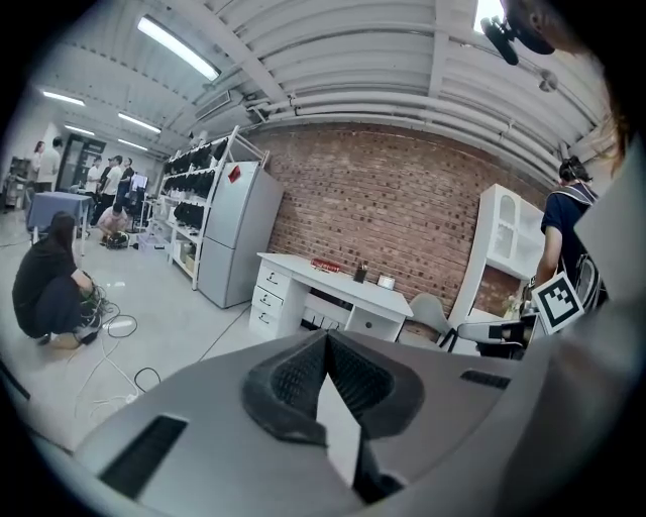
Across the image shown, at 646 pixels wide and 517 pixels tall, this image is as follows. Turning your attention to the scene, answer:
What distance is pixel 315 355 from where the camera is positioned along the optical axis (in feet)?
0.29

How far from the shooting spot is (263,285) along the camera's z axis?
3.977 feet

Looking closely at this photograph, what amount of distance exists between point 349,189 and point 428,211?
2.716ft

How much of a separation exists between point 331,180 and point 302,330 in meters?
1.70

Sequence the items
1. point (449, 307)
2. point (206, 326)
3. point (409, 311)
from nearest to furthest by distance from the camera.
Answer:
point (409, 311)
point (206, 326)
point (449, 307)

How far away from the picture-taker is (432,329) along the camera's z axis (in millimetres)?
1222

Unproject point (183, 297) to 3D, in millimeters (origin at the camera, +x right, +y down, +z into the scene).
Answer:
(-1525, 442, 1282)

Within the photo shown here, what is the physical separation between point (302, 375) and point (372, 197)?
161.7 centimetres

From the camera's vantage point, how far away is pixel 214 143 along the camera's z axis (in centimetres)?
142.7

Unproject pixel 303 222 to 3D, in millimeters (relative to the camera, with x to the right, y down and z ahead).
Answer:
(-231, -393, 1712)

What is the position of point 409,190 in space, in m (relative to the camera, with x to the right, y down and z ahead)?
(0.852, -0.662, 1.327)

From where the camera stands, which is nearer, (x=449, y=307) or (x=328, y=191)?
(x=449, y=307)

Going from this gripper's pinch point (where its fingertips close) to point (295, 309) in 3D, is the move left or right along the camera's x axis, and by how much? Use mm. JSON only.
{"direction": "left", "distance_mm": 270}

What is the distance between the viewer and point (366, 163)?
57.84 inches

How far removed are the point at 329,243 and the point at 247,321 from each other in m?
1.17

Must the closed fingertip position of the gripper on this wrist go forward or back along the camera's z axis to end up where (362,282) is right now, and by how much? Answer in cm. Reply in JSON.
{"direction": "forward", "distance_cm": 112.5}

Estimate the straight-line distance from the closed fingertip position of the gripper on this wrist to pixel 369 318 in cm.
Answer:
103.5

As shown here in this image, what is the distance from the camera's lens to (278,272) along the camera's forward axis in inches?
45.67

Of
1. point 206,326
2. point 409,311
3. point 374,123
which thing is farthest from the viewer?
point 374,123

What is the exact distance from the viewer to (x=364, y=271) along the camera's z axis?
4.027ft

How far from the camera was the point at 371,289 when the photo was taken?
45.49 inches

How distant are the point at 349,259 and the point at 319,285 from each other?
613mm

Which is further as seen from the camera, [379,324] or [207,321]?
[207,321]

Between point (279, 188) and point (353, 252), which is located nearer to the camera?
point (353, 252)

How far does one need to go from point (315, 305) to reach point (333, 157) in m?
1.69

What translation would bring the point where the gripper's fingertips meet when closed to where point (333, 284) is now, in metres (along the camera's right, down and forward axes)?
(0.059, 0.129, 0.887)

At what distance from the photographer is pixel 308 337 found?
0.309 ft
